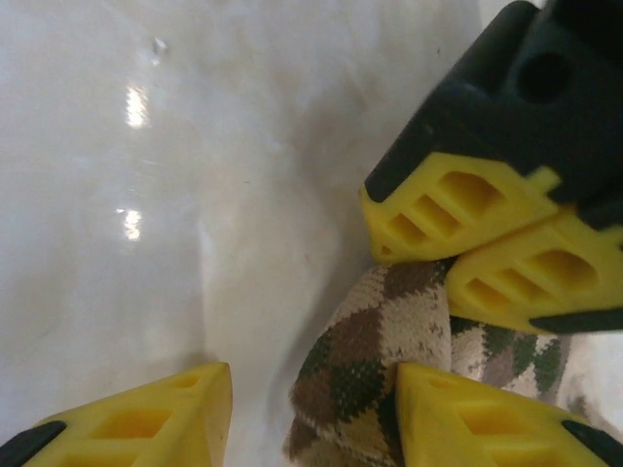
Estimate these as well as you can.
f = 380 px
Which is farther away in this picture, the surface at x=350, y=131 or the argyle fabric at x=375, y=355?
the surface at x=350, y=131
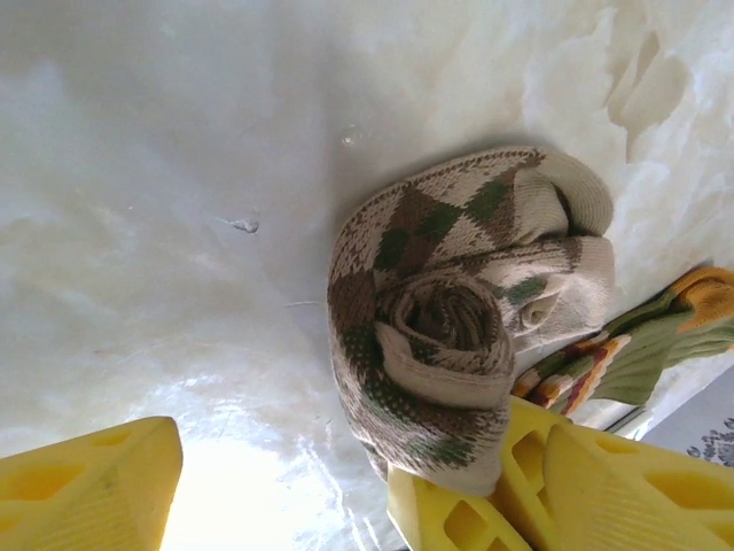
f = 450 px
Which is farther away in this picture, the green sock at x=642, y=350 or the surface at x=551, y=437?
the green sock at x=642, y=350
